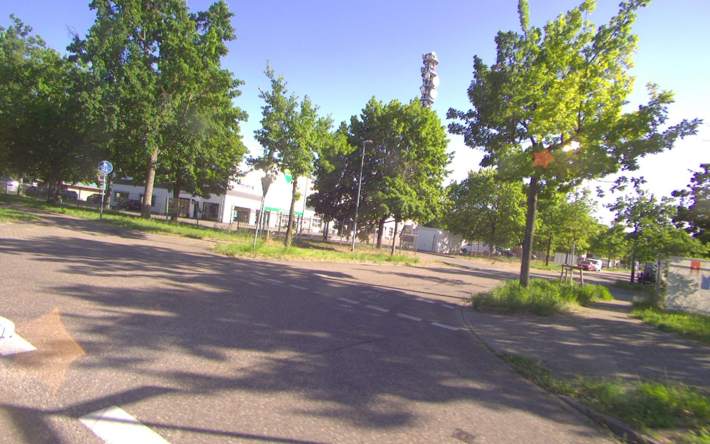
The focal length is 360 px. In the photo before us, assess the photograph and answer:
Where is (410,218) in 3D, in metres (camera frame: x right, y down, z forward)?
(4.22, -0.97, 28.48)

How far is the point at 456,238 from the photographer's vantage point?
43.3 m

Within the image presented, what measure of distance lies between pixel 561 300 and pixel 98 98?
65.6ft

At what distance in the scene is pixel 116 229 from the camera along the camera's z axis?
1635cm

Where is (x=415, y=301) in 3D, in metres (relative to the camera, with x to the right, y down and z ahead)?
(1.47, 1.67, 9.15)

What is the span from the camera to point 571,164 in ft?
29.3

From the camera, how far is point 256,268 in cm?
1126

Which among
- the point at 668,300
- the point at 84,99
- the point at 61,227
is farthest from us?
the point at 84,99

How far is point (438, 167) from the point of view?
80.9ft

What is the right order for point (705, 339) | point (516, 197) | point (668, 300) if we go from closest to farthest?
point (705, 339) → point (668, 300) → point (516, 197)

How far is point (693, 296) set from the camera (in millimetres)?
10981

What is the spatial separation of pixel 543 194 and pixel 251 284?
9838 mm

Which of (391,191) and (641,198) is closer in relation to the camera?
(391,191)

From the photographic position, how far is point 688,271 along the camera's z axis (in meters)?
11.1

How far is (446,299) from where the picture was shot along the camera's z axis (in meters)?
10.3

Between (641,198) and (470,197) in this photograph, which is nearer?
(641,198)

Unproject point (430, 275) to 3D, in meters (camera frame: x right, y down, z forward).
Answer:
(3.34, 1.89, 16.38)

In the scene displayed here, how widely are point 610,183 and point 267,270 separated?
977cm

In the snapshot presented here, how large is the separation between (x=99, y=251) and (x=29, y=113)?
20063 millimetres

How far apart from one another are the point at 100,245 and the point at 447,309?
1121 cm

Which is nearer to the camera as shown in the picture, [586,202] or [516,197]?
[586,202]

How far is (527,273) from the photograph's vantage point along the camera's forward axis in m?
10.9

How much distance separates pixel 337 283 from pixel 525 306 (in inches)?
192
